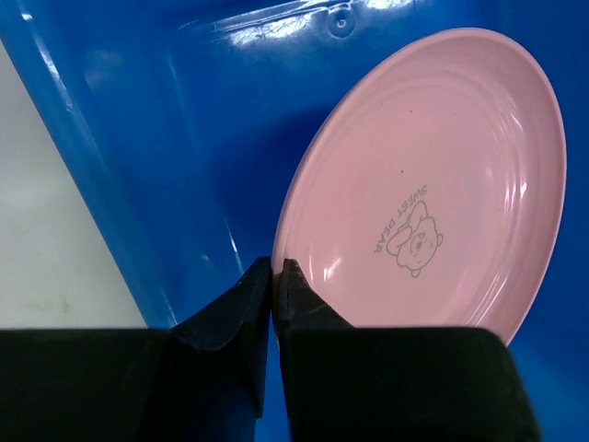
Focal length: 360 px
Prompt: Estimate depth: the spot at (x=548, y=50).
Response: About 238mm.

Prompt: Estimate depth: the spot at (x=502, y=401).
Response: About 30mm.

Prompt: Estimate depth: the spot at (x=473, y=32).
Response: About 146mm.

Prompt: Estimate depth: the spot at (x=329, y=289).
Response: About 165mm.

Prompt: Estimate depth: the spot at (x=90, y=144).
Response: About 135mm.

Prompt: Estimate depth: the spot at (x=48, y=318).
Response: About 274mm.

